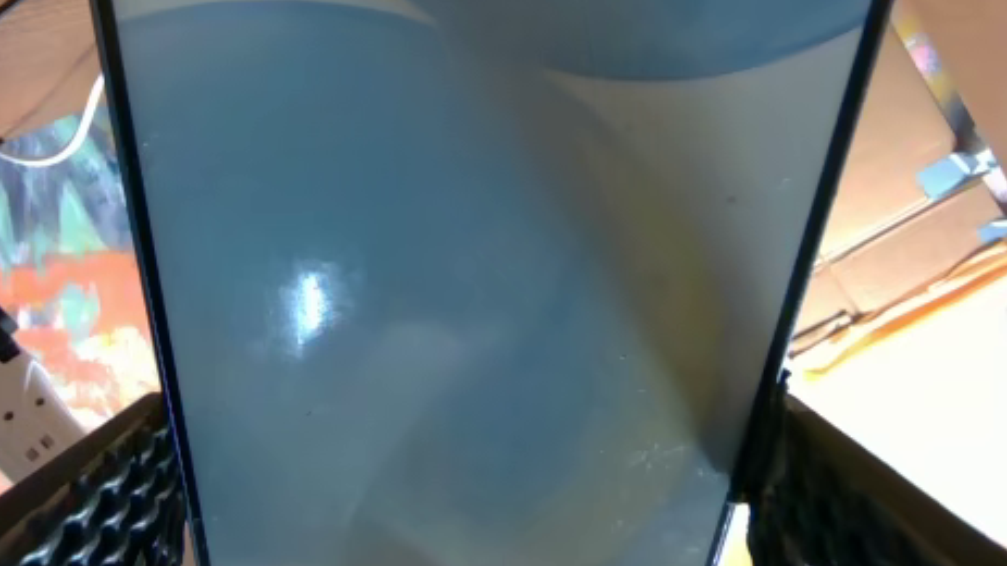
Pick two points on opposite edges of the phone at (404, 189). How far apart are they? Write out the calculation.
Actual span ≈ 7.7 cm
Edge pixels: (127, 189), (836, 189)
Apparent span = 836 - 127 = 709 px
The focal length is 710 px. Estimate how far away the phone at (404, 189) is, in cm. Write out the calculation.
Distance = focal length × actual span / apparent span = 710 × 7.7 / 709 = 7.7 cm
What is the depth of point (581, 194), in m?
0.08
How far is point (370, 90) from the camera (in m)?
0.07
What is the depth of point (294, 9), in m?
0.07
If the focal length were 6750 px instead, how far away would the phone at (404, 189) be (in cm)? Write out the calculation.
Distance = focal length × actual span / apparent span = 6750 × 7.7 / 709 = 73.3 cm
